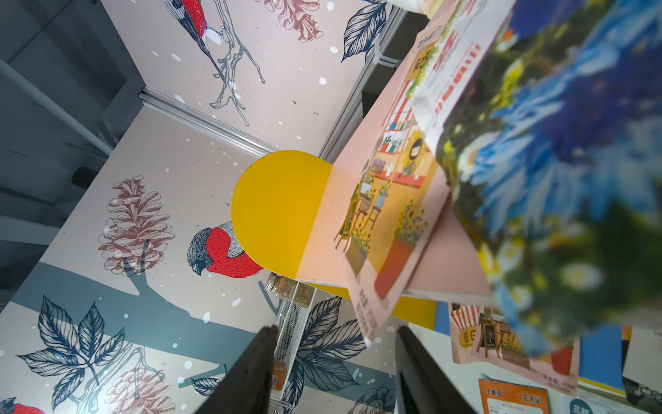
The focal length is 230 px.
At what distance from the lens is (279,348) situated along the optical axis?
570 millimetres

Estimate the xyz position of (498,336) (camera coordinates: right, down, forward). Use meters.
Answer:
(0.214, 0.159, 0.298)

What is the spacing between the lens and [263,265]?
0.351 m

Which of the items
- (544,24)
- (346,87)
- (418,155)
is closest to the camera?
(544,24)

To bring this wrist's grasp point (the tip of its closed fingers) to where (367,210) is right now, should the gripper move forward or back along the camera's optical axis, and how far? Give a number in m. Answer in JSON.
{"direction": "forward", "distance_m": 0.063}

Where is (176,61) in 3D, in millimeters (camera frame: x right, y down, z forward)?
(-358, -307, 533)

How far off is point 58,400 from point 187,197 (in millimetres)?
471

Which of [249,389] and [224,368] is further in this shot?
[224,368]

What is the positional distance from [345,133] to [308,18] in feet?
0.648

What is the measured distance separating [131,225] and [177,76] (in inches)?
14.72

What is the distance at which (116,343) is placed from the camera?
0.545 m

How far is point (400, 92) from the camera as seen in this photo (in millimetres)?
187

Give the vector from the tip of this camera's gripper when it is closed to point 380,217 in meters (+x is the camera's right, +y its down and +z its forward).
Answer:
(0.027, -0.044, 0.040)

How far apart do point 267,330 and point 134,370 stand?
27.68 inches

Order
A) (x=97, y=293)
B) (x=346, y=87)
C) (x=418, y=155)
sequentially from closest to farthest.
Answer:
(x=418, y=155) < (x=346, y=87) < (x=97, y=293)

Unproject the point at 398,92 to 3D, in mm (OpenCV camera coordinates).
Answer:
(56, -87, 194)

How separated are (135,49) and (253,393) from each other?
0.746 m

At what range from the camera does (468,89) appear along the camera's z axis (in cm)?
8.8

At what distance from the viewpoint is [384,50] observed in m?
0.309

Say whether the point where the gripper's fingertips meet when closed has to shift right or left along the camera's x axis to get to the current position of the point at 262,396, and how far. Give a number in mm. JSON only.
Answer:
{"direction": "left", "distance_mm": 25}

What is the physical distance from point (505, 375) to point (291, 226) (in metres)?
0.451

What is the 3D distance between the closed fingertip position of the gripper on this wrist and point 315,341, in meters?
0.659

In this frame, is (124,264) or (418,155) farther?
(124,264)

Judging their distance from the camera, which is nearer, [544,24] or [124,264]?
[544,24]

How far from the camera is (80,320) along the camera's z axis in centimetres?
53.5

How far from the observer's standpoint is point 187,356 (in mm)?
579

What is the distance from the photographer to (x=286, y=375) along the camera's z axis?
534 millimetres
